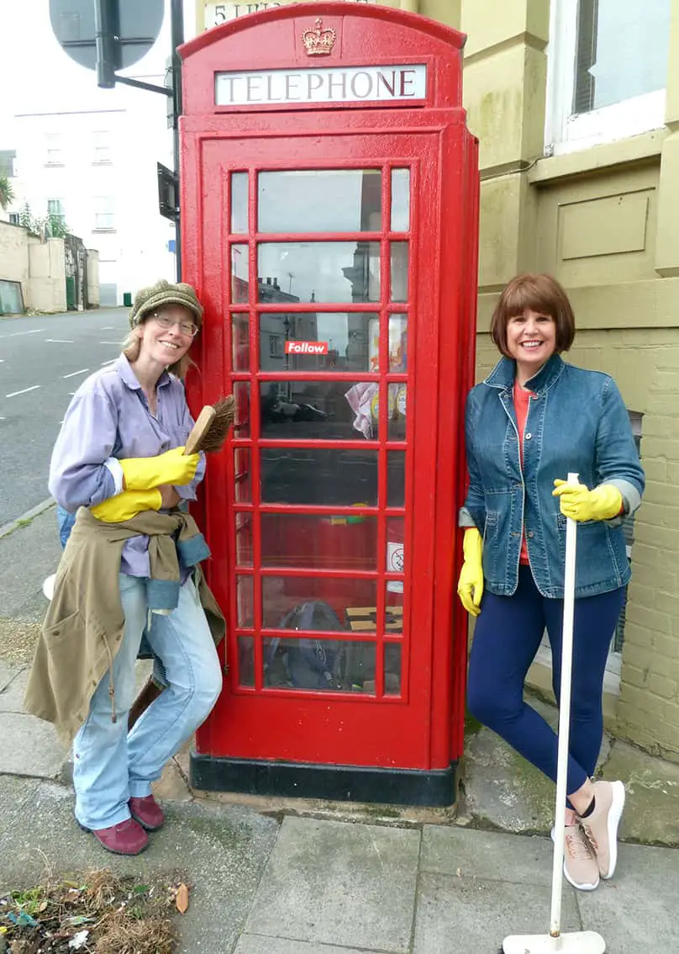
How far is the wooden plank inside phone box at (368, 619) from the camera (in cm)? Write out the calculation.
Edges: (345, 621), (402, 619)
Physical span: about 22.0 cm
Span in the image = sqrt((402 - 345)^2 + (621 - 619)^2) = 57 px
Focal length: about 730 px
Distance = focal length * physical span / span in the image = 730 * 22.0 / 57 = 281.8 cm
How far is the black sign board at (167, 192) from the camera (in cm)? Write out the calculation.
Edges: (166, 167), (168, 220)
Physical span: about 27.4 cm
Span in the image = sqrt((168 - 166)^2 + (220 - 167)^2) = 53 px
Distance = focal length * physical span / span in the image = 730 * 27.4 / 53 = 377.4 cm
